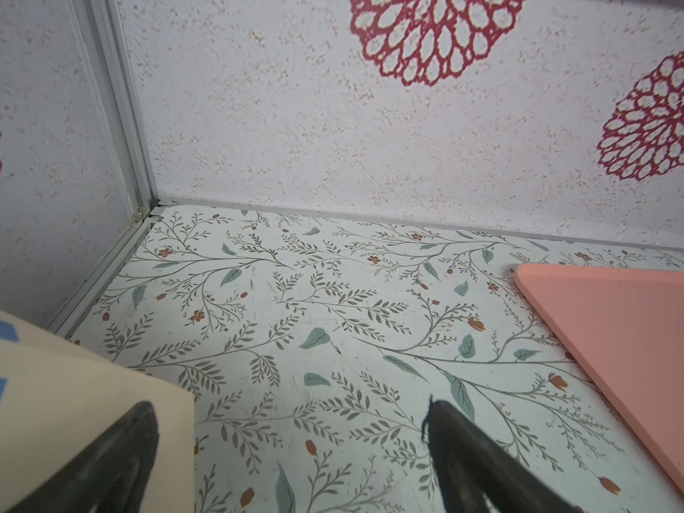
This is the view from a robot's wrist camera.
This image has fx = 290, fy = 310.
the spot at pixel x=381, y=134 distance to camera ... 17 inches
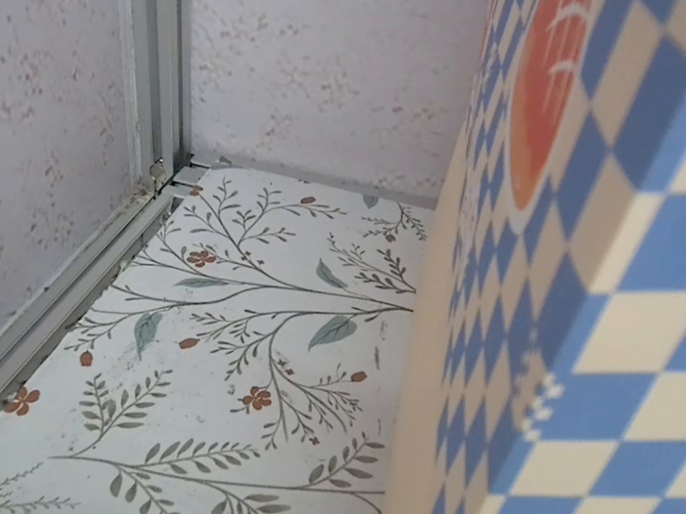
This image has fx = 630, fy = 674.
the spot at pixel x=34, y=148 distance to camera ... 14 inches
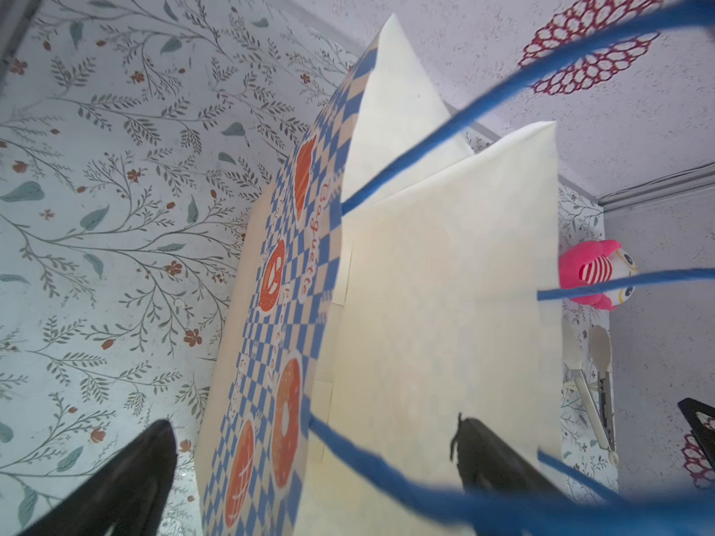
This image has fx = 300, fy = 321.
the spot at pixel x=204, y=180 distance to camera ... 14 inches
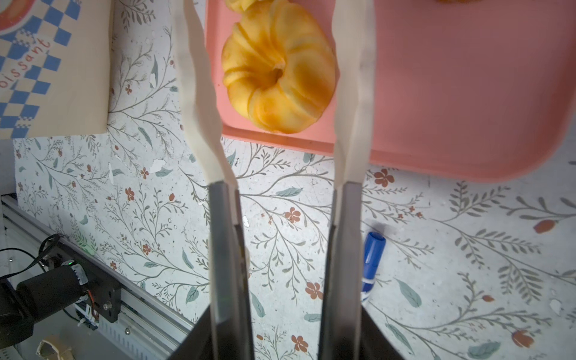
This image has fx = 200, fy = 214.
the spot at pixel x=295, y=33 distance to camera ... 5 inches
